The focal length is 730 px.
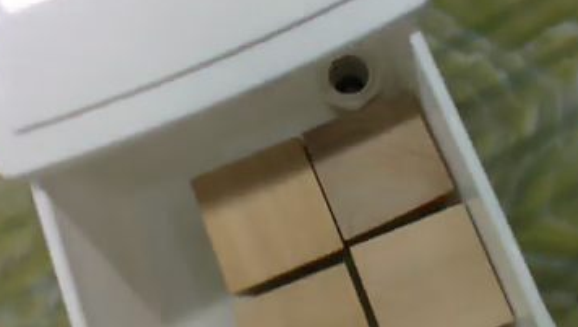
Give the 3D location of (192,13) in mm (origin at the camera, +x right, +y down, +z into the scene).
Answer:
(-36, -57, 284)

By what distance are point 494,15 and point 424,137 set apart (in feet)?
0.619

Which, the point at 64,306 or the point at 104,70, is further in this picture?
the point at 64,306

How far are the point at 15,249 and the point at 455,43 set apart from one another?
304 millimetres

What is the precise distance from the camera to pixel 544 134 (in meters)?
0.449

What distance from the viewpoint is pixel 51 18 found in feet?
0.949

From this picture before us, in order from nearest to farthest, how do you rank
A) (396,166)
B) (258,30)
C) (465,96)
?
(258,30), (396,166), (465,96)

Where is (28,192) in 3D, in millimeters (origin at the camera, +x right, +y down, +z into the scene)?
(-161, 18, 483)

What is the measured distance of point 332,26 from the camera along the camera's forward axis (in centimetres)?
27.7

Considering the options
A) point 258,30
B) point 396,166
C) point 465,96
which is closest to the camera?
point 258,30

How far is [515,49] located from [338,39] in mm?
223

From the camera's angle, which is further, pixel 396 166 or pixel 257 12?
pixel 396 166

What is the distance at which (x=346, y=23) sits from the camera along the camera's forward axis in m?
0.276

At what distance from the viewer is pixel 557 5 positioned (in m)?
0.457

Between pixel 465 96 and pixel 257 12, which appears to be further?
pixel 465 96

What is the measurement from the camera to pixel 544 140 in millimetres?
448

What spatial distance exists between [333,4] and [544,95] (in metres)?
0.227

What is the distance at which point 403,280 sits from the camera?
0.295m

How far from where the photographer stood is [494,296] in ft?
0.931

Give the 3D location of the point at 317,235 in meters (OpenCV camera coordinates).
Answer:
(0.012, 0.030, 0.313)

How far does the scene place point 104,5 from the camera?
28.8 cm

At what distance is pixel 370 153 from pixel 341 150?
0.042 feet

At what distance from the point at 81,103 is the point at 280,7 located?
0.267 feet
